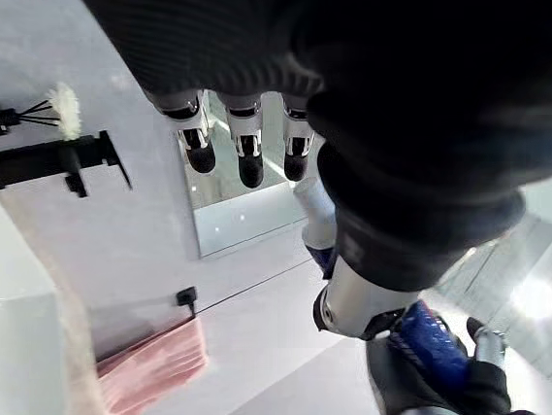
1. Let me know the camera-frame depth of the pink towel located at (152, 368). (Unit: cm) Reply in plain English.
It's about 83 centimetres away.
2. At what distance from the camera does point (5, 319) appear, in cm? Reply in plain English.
43 centimetres, roughly.
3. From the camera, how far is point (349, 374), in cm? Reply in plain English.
I'd say 133 centimetres.
